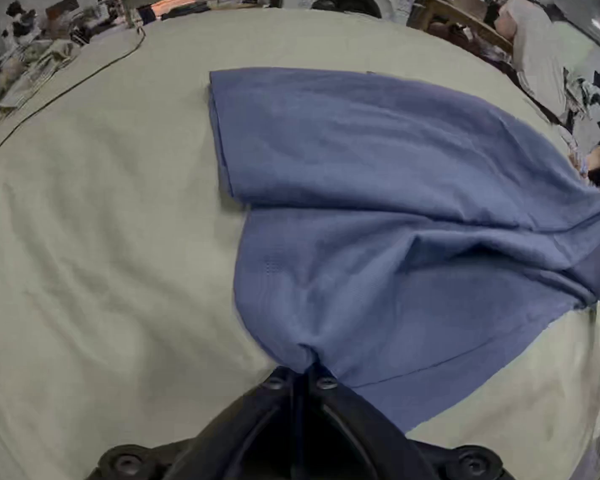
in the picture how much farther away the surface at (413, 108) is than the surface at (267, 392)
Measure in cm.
Approx. 10.7 centimeters.
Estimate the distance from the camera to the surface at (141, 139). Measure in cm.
Approx. 15.6 centimeters.
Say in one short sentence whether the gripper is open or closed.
The gripper is closed, with its tips together on the fabric.
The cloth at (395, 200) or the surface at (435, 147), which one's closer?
The cloth at (395, 200).
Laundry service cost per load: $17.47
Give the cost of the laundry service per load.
$17.47 per load
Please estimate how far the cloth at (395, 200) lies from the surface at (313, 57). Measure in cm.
Approx. 23.8 centimeters.
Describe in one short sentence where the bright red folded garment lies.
The folded garment is blue rather than red, and it lies on a pale, cloth-like surface.
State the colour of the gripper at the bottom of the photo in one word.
Black
